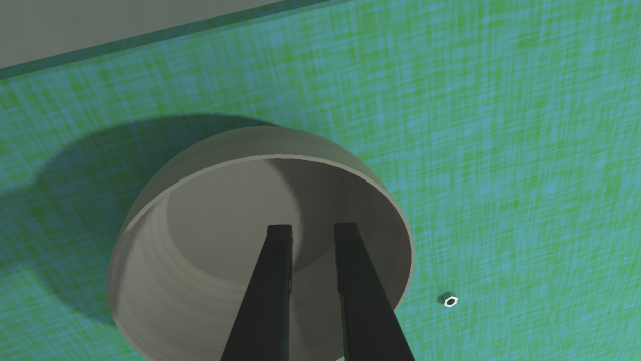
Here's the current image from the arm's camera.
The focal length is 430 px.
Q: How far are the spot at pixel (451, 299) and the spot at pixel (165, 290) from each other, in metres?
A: 0.20
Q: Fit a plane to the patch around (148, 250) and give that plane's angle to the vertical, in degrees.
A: 27
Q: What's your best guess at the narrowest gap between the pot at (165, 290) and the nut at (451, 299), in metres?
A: 0.09
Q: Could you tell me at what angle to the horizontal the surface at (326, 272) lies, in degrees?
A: 57
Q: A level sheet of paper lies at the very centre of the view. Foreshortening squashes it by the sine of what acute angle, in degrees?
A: 57
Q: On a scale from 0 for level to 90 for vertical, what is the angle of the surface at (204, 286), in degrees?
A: 54
